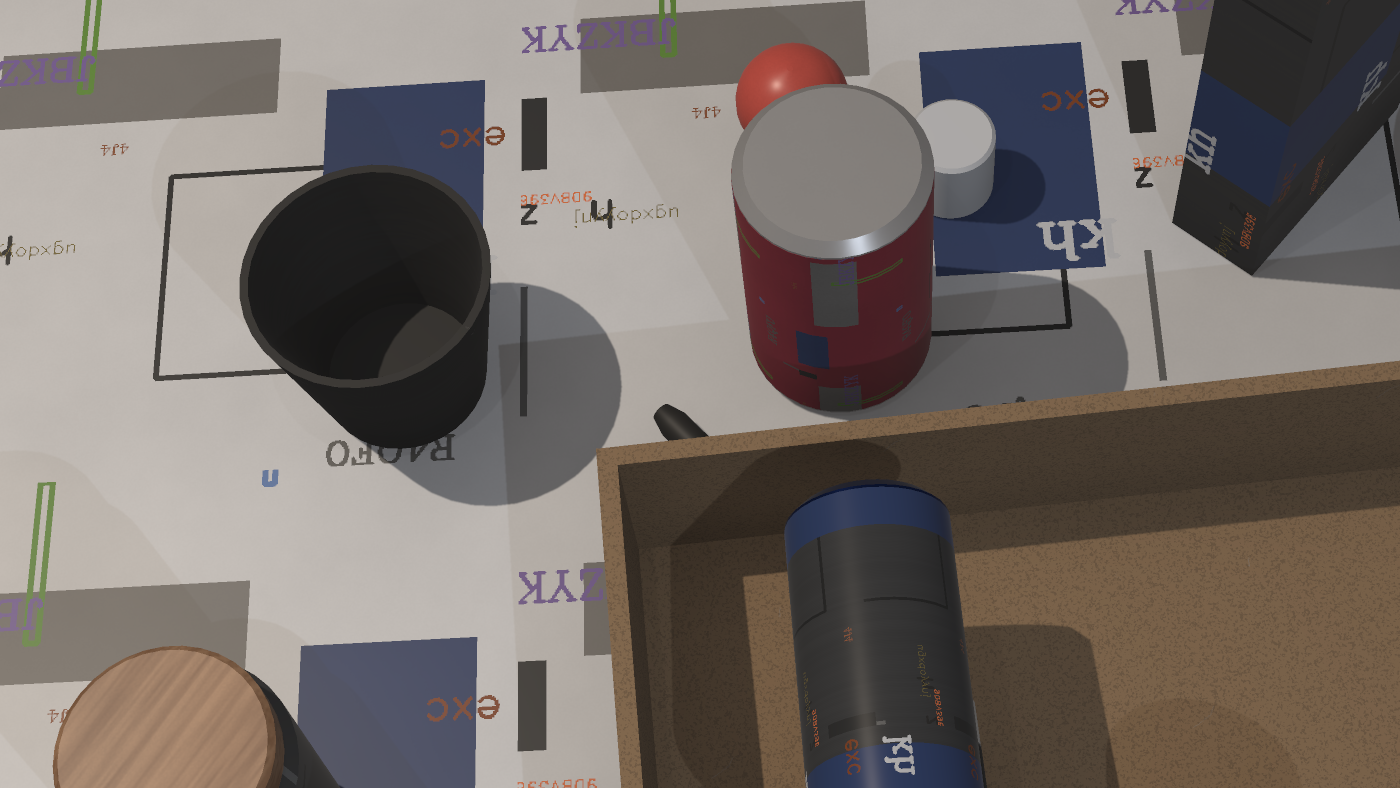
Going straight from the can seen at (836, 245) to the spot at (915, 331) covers 85 millimetres.
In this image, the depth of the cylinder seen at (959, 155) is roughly 907 millimetres.
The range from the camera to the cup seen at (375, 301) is 928 millimetres.
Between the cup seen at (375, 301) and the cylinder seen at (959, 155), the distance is 222 millimetres.
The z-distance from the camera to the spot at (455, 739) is 860 millimetres.
